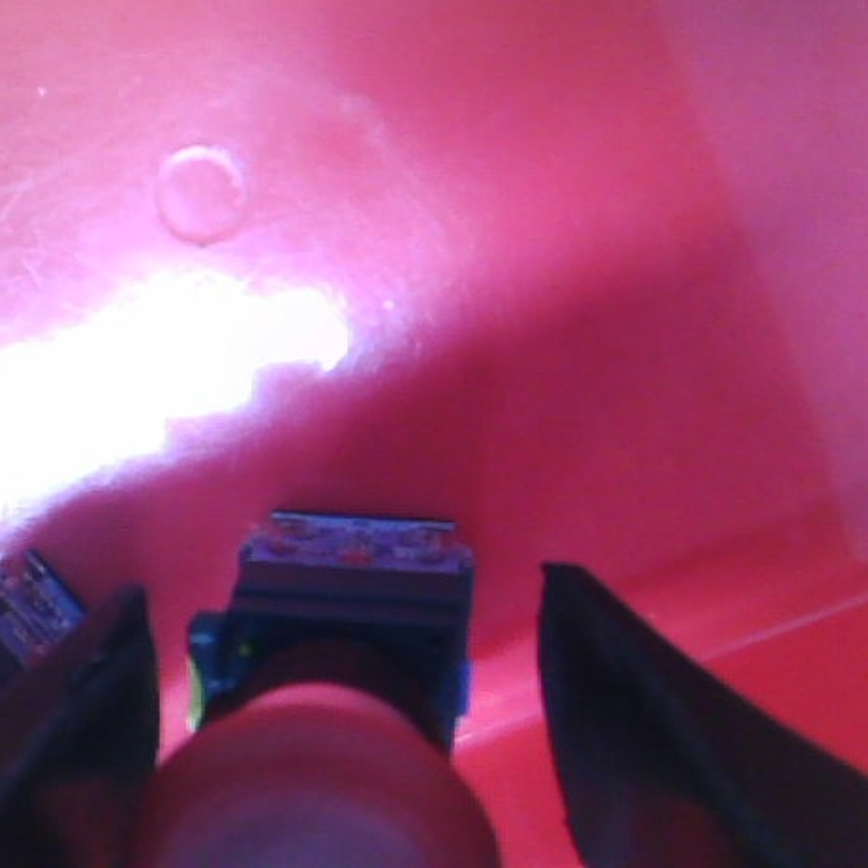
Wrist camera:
What's the hand-relative offset to the glossy red plastic tray seen at <493, 213> in inches?
Answer:
0.9 in to the right; 1.8 in up; 2.2 in forward
Looking at the image, how far left or right of the fingertips is the red mushroom-cap button seen at <316, 763> in inches?
Answer:
0.2 in to the left
